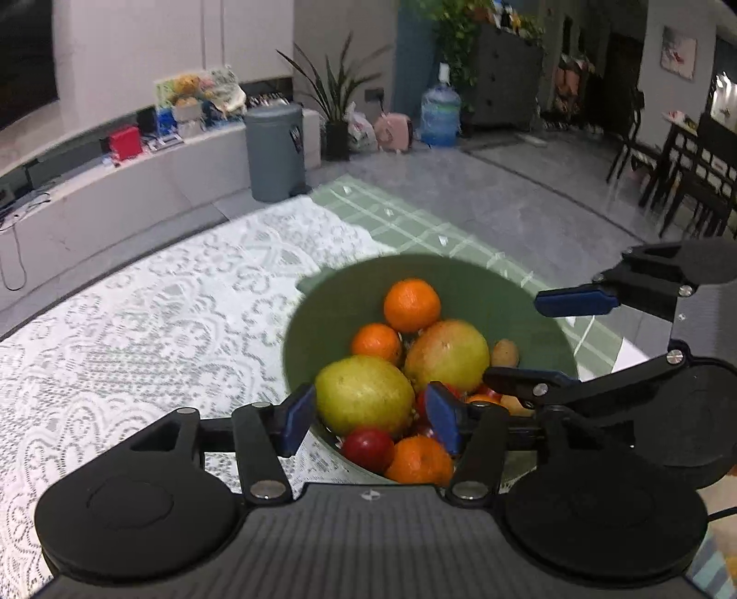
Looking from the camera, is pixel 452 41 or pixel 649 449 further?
pixel 452 41

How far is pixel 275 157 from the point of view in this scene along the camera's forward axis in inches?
50.19

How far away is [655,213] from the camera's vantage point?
5.999 ft

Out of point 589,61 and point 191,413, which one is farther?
point 589,61

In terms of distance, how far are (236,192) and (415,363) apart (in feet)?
4.95

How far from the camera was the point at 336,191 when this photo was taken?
549 mm

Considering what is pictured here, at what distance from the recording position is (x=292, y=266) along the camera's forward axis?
0.40m

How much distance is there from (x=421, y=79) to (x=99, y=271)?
2333mm

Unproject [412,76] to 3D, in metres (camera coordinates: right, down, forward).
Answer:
(0.298, -1.625, 2.010)

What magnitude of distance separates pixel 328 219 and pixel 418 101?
223.2 centimetres

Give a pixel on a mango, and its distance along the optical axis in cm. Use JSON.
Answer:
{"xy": [447, 355], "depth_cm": 24.1}

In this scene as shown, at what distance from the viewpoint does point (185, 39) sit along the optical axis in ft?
3.39

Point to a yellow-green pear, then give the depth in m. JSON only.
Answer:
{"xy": [364, 395], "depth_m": 0.207}

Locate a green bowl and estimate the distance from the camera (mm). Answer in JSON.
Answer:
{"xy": [516, 304], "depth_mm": 264}

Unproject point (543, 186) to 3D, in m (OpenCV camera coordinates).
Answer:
(1.037, -0.726, 1.787)

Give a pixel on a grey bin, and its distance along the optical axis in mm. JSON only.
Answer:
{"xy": [275, 152], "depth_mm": 1260}

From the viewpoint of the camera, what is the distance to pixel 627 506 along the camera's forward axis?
0.04m

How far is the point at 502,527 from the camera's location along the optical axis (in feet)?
0.16

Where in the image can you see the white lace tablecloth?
[138, 331]

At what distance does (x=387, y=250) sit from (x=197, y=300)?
23.7 cm

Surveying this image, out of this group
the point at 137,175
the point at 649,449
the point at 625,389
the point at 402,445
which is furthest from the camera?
the point at 137,175

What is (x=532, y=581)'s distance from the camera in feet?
0.12

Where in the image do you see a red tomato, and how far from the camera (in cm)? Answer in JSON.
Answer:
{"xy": [367, 448], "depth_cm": 17.6}
